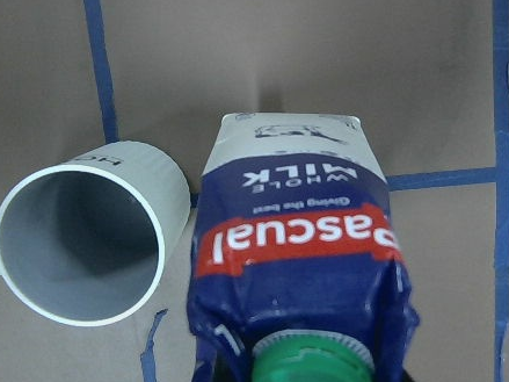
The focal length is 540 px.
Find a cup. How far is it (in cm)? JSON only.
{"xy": [81, 240], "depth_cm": 34.1}
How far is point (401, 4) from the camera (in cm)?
31.9
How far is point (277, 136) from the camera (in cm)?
22.1
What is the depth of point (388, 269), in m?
0.136
